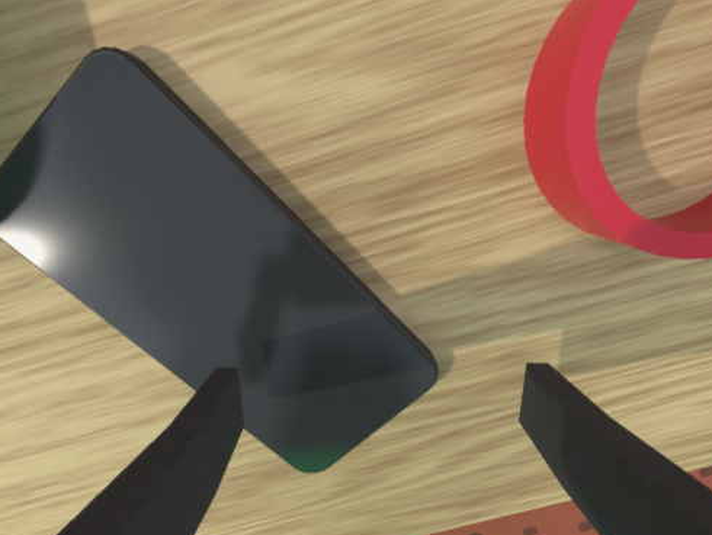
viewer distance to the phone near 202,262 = 12.0 cm.
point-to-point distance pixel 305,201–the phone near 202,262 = 4.0 cm.
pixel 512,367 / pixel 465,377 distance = 1.9 cm.
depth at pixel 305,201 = 12.3 cm.
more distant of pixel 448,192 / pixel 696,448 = Pixel 696,448.
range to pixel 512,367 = 14.3 cm.
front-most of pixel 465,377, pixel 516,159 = Pixel 516,159.
